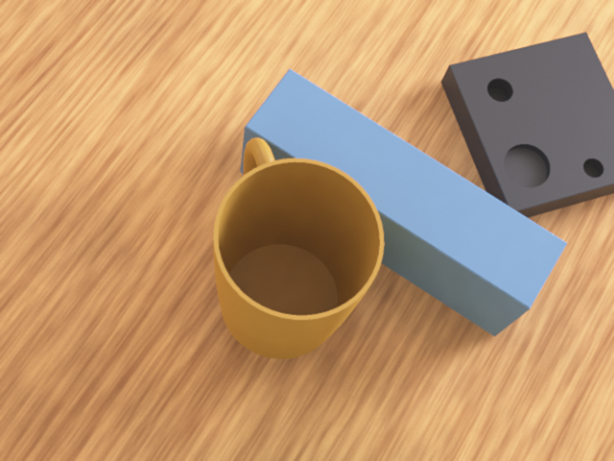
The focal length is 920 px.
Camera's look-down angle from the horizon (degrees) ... 69
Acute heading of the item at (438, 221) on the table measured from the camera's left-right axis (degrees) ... 33
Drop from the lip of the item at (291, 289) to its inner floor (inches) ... 5
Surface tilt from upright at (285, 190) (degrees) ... 2
